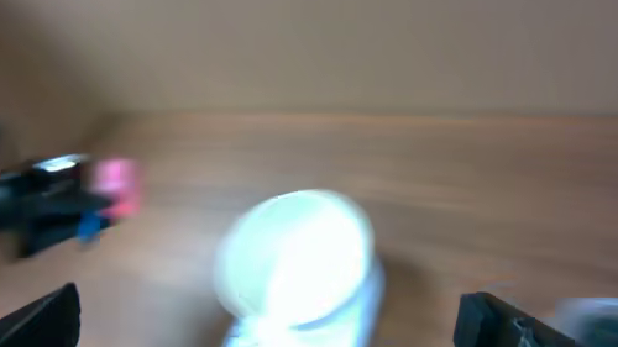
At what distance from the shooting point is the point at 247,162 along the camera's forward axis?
72.4cm

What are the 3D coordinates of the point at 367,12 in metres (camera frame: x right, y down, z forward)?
(0.080, -0.223, 0.559)

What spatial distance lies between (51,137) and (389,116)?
2.661ft

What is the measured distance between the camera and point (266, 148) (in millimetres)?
731

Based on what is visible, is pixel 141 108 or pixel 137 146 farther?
pixel 141 108

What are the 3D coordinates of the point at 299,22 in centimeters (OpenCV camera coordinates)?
(-1.5, -23.1, 60.8)

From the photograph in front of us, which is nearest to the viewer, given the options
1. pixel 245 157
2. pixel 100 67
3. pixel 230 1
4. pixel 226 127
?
pixel 230 1

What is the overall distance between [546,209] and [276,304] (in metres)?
0.34

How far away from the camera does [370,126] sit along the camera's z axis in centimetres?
68.6

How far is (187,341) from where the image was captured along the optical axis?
0.53 meters

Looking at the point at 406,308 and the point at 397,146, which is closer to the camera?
the point at 406,308

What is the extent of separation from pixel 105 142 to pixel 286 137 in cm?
49.5

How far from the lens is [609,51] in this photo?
1.643 feet

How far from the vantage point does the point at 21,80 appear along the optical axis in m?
0.86

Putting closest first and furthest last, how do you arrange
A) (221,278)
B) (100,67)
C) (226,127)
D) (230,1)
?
(221,278) < (230,1) < (226,127) < (100,67)

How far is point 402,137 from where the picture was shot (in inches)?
25.46

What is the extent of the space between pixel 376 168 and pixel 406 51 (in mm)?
177

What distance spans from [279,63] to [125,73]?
401 mm

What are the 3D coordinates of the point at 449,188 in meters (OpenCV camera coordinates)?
(0.188, 0.020, 0.562)

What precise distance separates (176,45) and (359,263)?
0.55m

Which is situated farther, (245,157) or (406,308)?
(245,157)

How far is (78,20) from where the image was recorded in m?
0.77

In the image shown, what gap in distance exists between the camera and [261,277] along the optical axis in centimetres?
51.0
